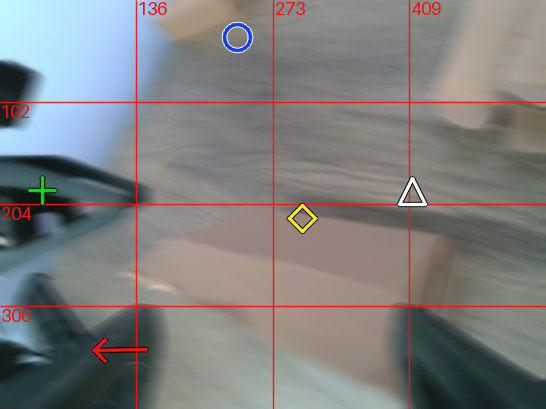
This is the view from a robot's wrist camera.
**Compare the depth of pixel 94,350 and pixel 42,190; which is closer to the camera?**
pixel 94,350

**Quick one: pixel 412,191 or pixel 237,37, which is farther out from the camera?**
pixel 237,37

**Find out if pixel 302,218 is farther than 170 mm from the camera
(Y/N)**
Y

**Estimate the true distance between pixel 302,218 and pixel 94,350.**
approx. 235 mm

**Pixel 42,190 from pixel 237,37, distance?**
approx. 466 mm

